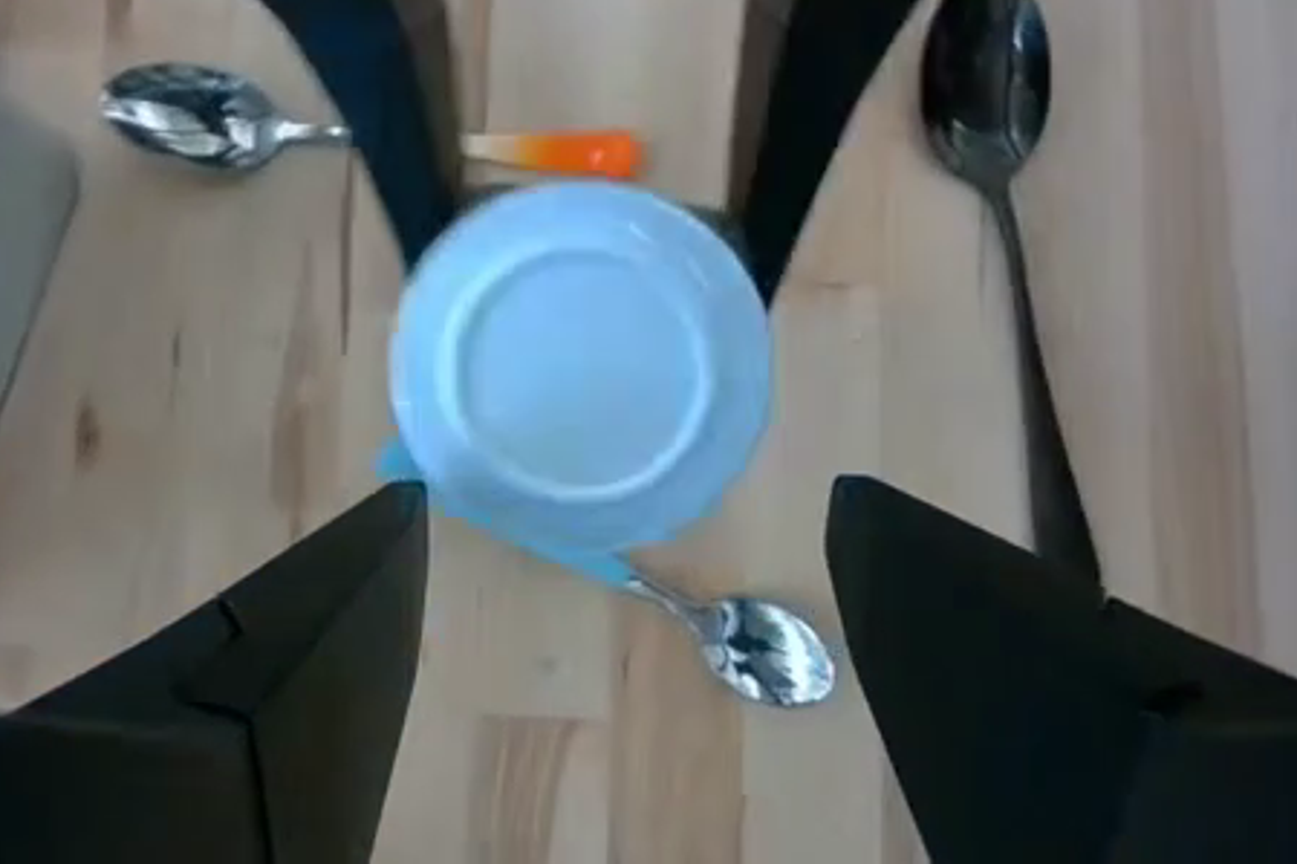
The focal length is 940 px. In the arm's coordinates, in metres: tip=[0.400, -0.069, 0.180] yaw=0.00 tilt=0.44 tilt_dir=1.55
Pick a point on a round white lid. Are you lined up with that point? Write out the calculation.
Round white lid: pixel (582, 379)
Going straight down, the gripper lands at: (631, 514)
Gap right in the picture ~ -0.006 m
Gap up in the picture ~ 0.016 m
Picture right, in the arm's axes = (cos(yaw), sin(yaw)) = (cos(0.00), sin(0.00)) = (1.000, 0.000)
Picture up, in the arm's axes = (-sin(yaw), cos(yaw)) = (0.000, 1.000)
Move = gap right * picture right + gap up * picture up = -0.006 * (1.000, 0.000) + 0.016 * (0.000, 1.000) = (-0.006, 0.016) m
New position = tip + move = (0.400, -0.069) + (-0.006, 0.016) = (0.394, -0.053) m
Distance to move = sqrt((-0.006)**2 + 0.016**2) = 0.017 m
Lined up (within 0.02 m)? 0.017 < 0.02, so yes
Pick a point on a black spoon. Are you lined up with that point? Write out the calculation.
Black spoon: pixel (995, 114)
Going straight down, the gripper lands at: (631, 514)
Gap right in the picture ~ 0.133 m
Gap up in the picture ~ 0.112 m
Picture right, in the arm's axes = (cos(yaw), sin(yaw)) = (cos(0.00), sin(0.00)) = (1.000, 0.000)
Picture up, in the arm's axes = (-sin(yaw), cos(yaw)) = (0.000, 1.000)
Move = gap right * picture right + gap up * picture up = 0.133 * (1.000, 0.000) + 0.112 * (0.000, 1.000) = (0.133, 0.112) m
New position = tip + move = (0.400, -0.069) + (0.133, 0.112) = (0.533, 0.043) m
Distance to move = sqrt(0.133**2 + 0.112**2) = 0.174 m
Lined up (within 0.02 m)? 0.174 >= 0.02, so no
